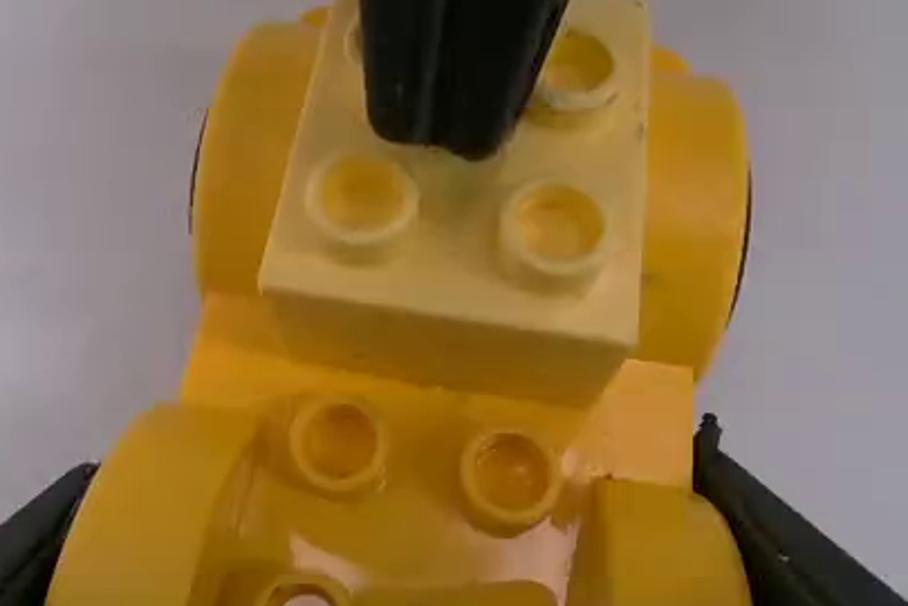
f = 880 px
Q1. to point at the pale yellow studded block at pixel column 438, row 281 how must the gripper move in left right and up down
(A) right: 0.4 cm; up: 3.4 cm (B) right: 0.4 cm; down: 3.4 cm
A1. A

Q2. gap between jaw tips and the glossy yellow plastic toy car at pixel column 397, row 542?
(A) 1.8 cm (B) 3.0 cm
A2. A

